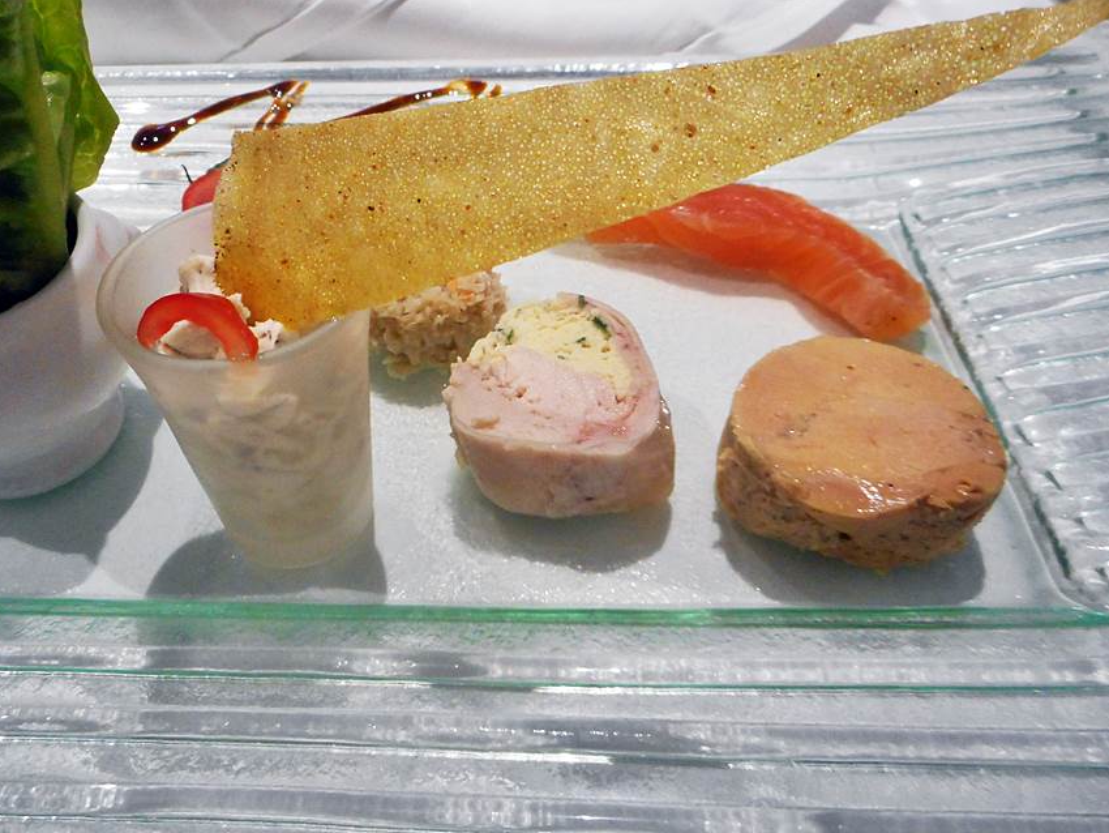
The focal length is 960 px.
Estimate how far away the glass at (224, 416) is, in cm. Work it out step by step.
Endpoints: (169, 219), (364, 538)
Real span ≈ 6.3 cm
Span in pixels = √((364 - 169)² + (538 - 219)²) = 374 px
Distance from the camera = focal length × real span / span in pixels = 960 × 6.3 / 374 = 16.2 cm
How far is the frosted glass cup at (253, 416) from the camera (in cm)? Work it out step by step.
Endpoints: (156, 223), (354, 548)
Real span ≈ 6.5 cm
Span in pixels = √((354 - 156)² + (548 - 223)²) = 381 px
Distance from the camera = focal length × real span / span in pixels = 960 × 6.5 / 381 = 16.4 cm
